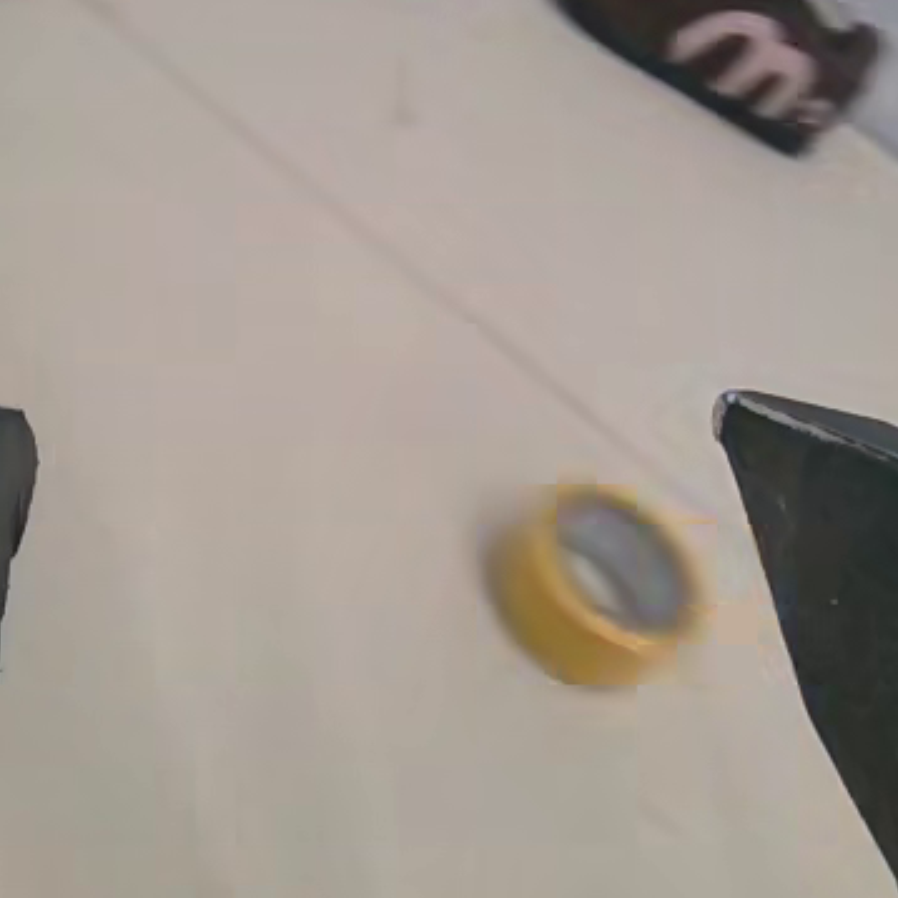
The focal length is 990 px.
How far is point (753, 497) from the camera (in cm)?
9.5
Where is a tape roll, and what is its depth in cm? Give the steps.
Pixel: (598, 588)
Endpoints: (535, 518), (662, 661)
Apparent size = sqrt((662 - 535)**2 + (661 - 518)**2) = 191 px
True size ~ 3.9 cm
Distance = focal length * true size / apparent size = 990 * 3.9 / 191 = 20.2 cm
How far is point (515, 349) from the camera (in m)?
0.293
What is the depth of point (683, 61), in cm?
49.2
